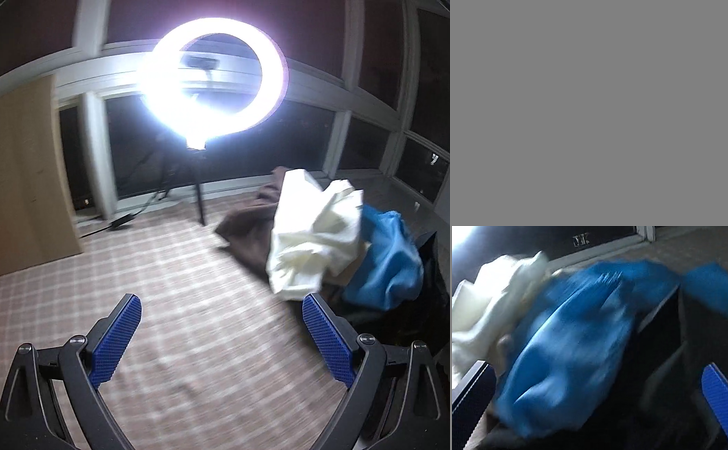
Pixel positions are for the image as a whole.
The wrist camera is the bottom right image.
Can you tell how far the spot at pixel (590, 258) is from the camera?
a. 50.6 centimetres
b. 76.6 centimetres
b
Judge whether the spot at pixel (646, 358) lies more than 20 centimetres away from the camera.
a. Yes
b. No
a
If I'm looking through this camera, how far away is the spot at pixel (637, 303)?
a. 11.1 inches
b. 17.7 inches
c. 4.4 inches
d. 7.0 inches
a
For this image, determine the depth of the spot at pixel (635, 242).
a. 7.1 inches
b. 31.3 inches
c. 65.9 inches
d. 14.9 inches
b
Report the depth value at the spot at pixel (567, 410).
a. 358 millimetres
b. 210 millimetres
b
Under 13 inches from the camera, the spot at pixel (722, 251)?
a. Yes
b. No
b
